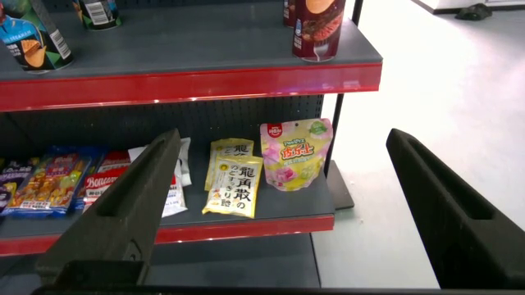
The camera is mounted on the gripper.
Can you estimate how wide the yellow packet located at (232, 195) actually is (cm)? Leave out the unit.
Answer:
12.1
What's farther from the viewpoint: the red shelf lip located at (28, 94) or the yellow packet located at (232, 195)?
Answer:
yellow packet
